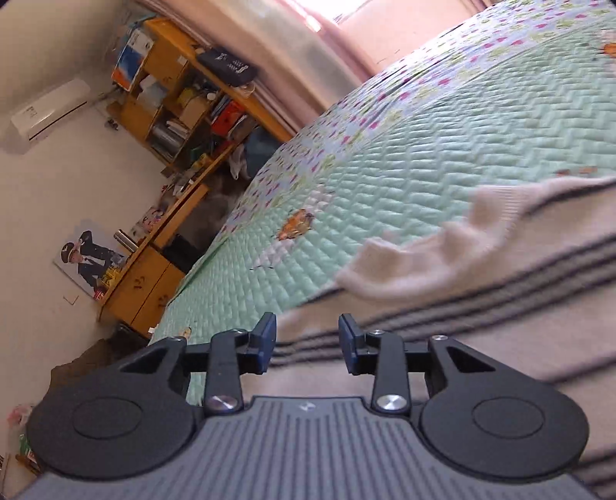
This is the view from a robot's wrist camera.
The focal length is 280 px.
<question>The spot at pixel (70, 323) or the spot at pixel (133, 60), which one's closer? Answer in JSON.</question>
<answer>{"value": "spot at pixel (70, 323)"}</answer>
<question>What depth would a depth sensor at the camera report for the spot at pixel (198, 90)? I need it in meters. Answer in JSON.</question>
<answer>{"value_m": 1.82}</answer>
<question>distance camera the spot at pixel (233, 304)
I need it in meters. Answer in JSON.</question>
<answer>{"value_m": 0.43}</answer>
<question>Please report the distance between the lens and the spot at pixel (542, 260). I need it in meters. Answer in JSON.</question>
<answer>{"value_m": 0.11}</answer>
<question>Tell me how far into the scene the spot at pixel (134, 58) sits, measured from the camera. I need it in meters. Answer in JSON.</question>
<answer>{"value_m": 1.54}</answer>
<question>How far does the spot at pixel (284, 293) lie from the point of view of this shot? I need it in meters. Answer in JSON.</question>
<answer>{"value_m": 0.34}</answer>
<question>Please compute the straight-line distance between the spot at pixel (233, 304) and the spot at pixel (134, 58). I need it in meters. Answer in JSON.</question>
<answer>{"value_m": 2.26}</answer>
